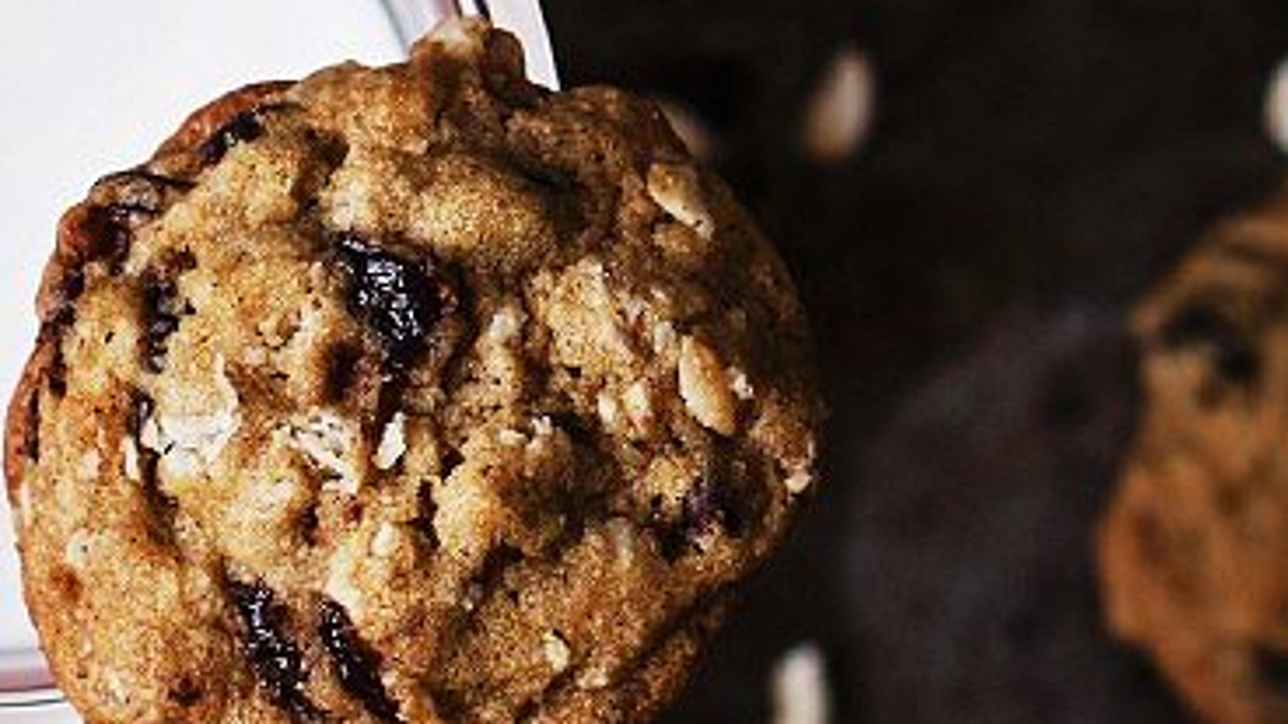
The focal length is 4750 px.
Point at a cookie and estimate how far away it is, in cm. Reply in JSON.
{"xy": [404, 435], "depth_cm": 30.8}
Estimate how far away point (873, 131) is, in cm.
41.4
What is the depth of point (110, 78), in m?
0.332
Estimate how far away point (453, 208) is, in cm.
30.6
